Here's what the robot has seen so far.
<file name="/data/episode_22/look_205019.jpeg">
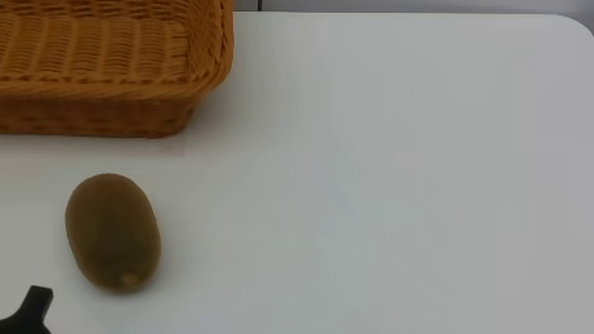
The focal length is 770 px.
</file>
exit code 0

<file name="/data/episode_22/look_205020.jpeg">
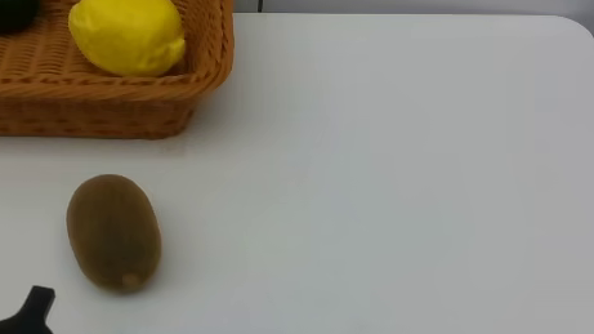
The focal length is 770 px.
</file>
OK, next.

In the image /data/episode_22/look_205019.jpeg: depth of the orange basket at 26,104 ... 522 mm
